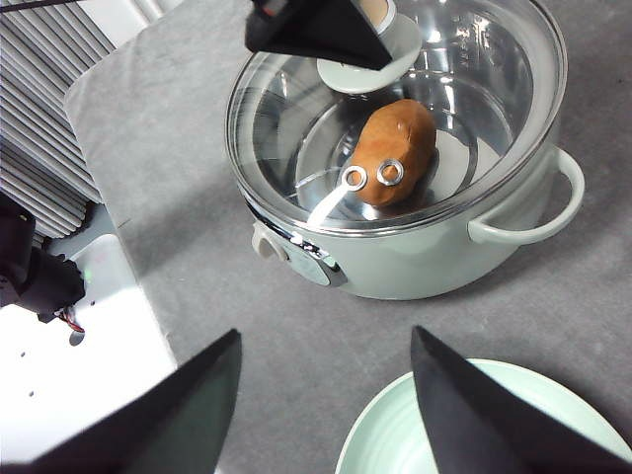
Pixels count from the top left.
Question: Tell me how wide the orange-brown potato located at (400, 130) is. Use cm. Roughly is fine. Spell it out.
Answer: six centimetres

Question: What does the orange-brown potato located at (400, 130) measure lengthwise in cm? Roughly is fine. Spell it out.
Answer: nine centimetres

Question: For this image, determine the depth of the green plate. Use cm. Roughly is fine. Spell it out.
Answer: thirty-three centimetres

